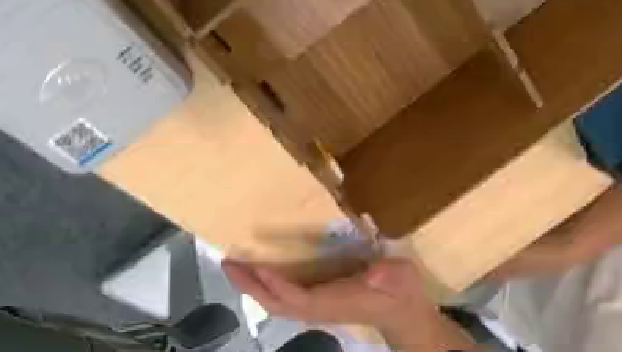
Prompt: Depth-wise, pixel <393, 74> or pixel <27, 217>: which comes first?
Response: Pixel <393, 74>

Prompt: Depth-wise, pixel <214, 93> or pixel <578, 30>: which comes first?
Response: Pixel <578, 30>

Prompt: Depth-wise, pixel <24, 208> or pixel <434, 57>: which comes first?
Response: Pixel <434, 57>

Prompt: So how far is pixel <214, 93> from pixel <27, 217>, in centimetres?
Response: 115.2 cm

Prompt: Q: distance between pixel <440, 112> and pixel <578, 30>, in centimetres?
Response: 7.5 cm

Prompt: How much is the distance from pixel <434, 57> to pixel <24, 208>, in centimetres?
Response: 123.5 cm

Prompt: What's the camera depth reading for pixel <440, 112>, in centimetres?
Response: 34.4 cm

